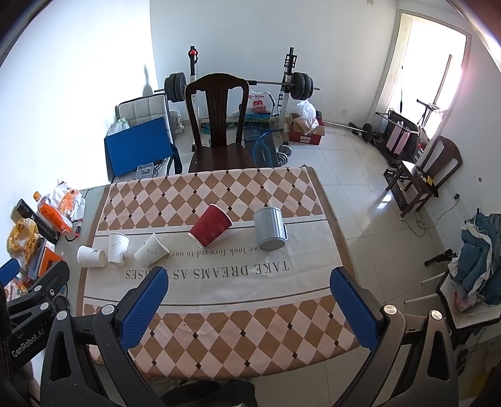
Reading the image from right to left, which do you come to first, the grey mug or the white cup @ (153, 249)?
The grey mug
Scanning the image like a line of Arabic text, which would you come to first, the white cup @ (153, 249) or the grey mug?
The grey mug
